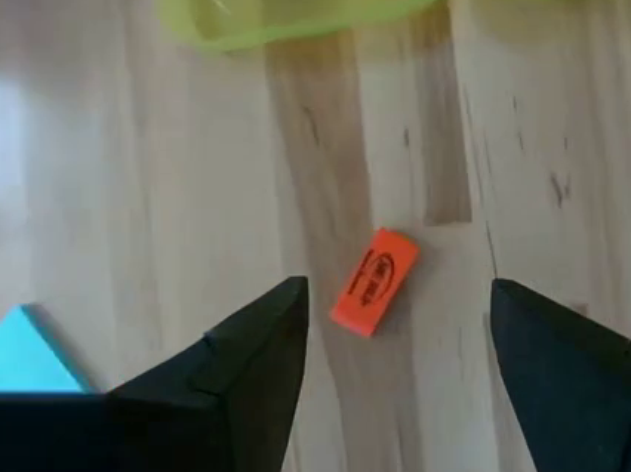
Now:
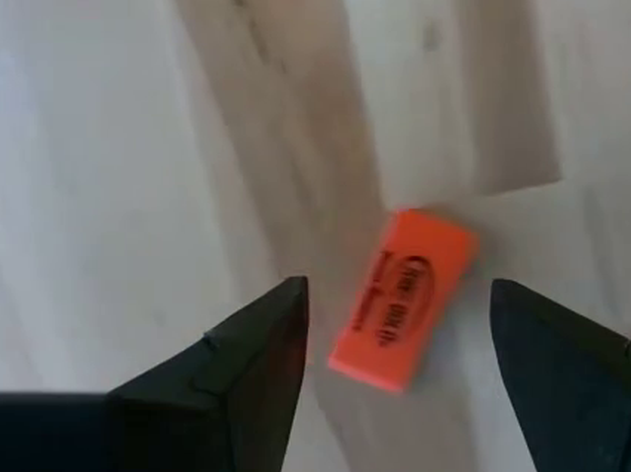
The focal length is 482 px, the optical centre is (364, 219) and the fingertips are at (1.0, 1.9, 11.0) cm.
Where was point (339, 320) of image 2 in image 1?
[340, 287]
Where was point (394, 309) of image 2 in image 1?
[371, 284]
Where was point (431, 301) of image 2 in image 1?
[392, 281]
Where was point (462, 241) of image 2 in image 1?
[412, 250]
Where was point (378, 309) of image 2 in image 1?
[362, 283]
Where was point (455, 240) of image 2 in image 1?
[408, 249]
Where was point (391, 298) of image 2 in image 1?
[370, 277]
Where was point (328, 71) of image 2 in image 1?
[350, 151]
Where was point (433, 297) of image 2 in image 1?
[393, 279]
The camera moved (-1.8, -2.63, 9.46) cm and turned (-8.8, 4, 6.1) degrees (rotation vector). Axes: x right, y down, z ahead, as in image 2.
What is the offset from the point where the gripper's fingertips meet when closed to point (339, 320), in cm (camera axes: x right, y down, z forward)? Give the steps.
Match in image 1: (340, 287)
Lens distortion: small
Without the rotation = (340, 287) rotated by (8.8, -4, -6.1) degrees = (310, 217)
Disparity in y = 217 - 320 = -103 px
Pixels from centre = 217 - 219 = -2 px
Depth = (focal length · move down - pixels from centre · move ahead) / disparity = (482 · (-2.63) - (-2) · 9.46) / (-103) = (-1267.66 - (-18.92)) / (-103) = -1248.74 / (-103) = 12.1 cm
Right of the camera = (x - centre x) · depth / focal length = (339 - 364) · 12.1 / 482 = -0.6 cm
Down from the camera = (y - centre y) · depth / focal length = (320 - 219) · 12.1 / 482 = 2.5 cm
Offset = (right, down, depth) - fingertips = (-0.6, 2.5, 12.1) - (1.0, 1.9, 11.0) = (-1.6, 0.6, 1.1) cm
Between the fingers? maybe
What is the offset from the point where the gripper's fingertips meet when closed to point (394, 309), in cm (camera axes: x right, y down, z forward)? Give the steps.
Match in image 1: (371, 284)
Lens distortion: small
Without the rotation = (371, 284) rotated by (8.8, -4, -6.1) degrees = (340, 210)
Disparity in y = 210 - 309 = -99 px
Pixels from centre = 210 - 219 = -9 px
Depth = (focal length · move down - pixels from centre · move ahead) / disparity = (482 · (-2.63) - (-9) · 9.46) / (-99) = (-1267.66 - (-85.14)) / (-99) = -1182.52 / (-99) = 11.9 cm
Right of the camera = (x - centre x) · depth / focal length = (394 - 364) · 11.9 / 482 = 0.7 cm
Down from the camera = (y - centre y) · depth / focal length = (309 - 219) · 11.9 / 482 = 2.2 cm
Offset = (right, down, depth) - fingertips = (0.7, 2.2, 11.9) - (1.0, 1.9, 11.0) = (-0.3, 0.3, 0.9) cm
Between the fingers? maybe
